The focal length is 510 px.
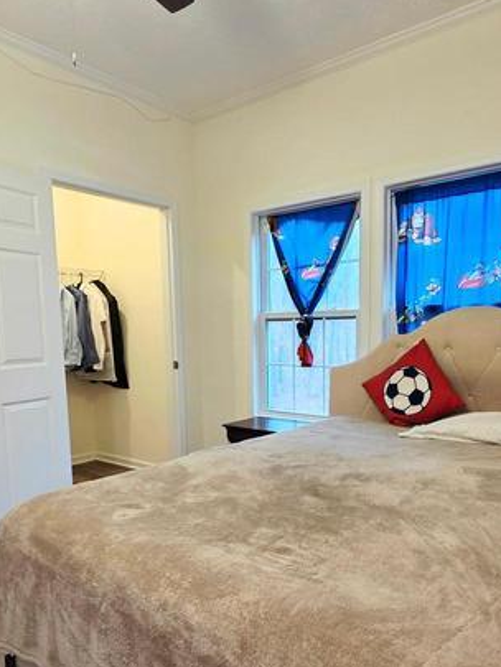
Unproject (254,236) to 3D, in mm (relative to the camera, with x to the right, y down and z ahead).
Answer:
(34, -668, 3723)

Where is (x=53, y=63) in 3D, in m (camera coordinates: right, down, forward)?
(-1.15, -1.56, 3.18)

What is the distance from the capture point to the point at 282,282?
371 cm

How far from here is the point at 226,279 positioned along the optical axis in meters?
3.89

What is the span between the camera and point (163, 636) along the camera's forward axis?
0.99 meters

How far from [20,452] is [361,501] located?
2130 millimetres

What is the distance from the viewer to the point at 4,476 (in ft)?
8.94

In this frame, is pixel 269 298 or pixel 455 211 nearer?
pixel 455 211

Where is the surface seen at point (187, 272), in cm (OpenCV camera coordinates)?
(-49, -44, 400)

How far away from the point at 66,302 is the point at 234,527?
349 cm

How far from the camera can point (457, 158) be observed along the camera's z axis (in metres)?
2.81

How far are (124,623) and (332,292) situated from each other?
264 centimetres

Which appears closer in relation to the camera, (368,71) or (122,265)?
(368,71)

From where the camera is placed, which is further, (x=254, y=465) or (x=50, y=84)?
(x=50, y=84)

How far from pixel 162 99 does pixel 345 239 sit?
1638mm

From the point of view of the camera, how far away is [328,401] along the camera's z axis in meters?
3.36

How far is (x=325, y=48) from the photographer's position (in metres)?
3.11

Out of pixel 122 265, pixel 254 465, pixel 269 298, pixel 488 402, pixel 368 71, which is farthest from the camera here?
pixel 122 265

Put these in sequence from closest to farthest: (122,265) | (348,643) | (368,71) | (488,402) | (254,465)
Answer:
1. (348,643)
2. (254,465)
3. (488,402)
4. (368,71)
5. (122,265)

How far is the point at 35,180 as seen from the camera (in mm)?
2988

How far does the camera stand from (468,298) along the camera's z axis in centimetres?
282

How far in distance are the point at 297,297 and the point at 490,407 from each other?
146cm

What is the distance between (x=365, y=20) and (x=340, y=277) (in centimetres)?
138
